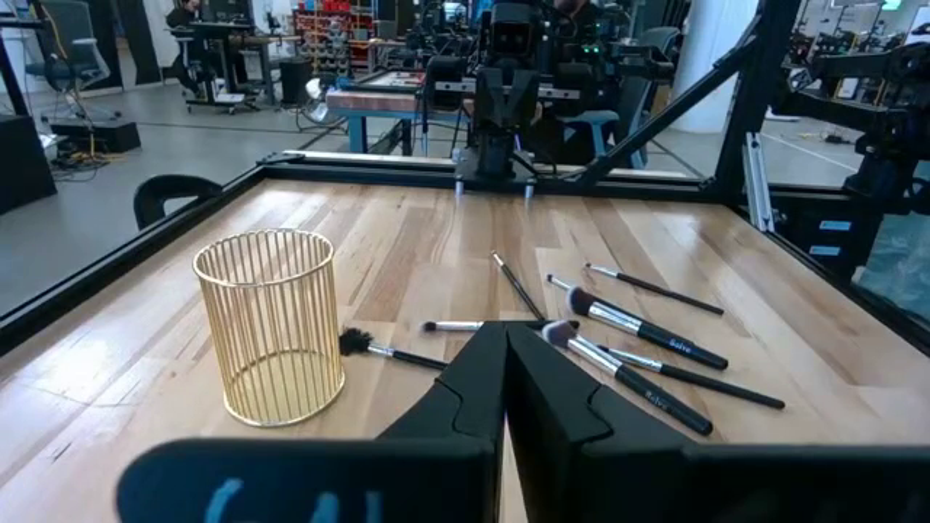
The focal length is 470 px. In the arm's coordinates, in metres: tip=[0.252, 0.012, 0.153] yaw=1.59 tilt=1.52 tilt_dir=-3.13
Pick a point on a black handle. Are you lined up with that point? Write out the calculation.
Black handle: pixel (628, 376)
Spot straight below the gripper: below the picture
Gap right in the picture ≈ 0.110 m
Gap up in the picture ≈ 0.186 m
Picture right, in the arm's axes = (cos(yaw), sin(yaw)) = (cos(1.59), sin(1.59)) = (-0.019, 1.000)
Picture up, in the arm's axes = (-sin(yaw), cos(yaw)) = (-1.000, -0.019)
Move = gap right · picture right + gap up · picture up = 0.110 · (-0.019, 1.000) + 0.186 · (-1.000, -0.019) = (-0.188, 0.106) m
New position = tip + move = (0.252, 0.012) + (-0.188, 0.106) = (0.064, 0.118) m
Length of the move = √((-0.188)² + 0.106²) = 0.216 m
Lined up (within 0.02 m)? 0.216 ≥ 0.02, so no
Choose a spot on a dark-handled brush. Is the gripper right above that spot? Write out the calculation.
Dark-handled brush: pixel (586, 304)
Spot straight below the gripper: below the picture
Gap right in the picture ≈ 0.099 m
Gap up in the picture ≈ 0.278 m
Picture right, in the arm's axes = (cos(yaw), sin(yaw)) = (cos(1.59), sin(1.59)) = (-0.019, 1.000)
Picture up, in the arm's axes = (-sin(yaw), cos(yaw)) = (-1.000, -0.019)
Move = gap right · picture right + gap up · picture up = 0.099 · (-0.019, 1.000) + 0.278 · (-1.000, -0.019) = (-0.280, 0.094) m
New position = tip + move = (0.252, 0.012) + (-0.280, 0.094) = (-0.028, 0.106) m
Length of the move = √((-0.280)² + 0.094²) = 0.295 m
Lined up (within 0.02 m)? 0.295 ≥ 0.02, so no
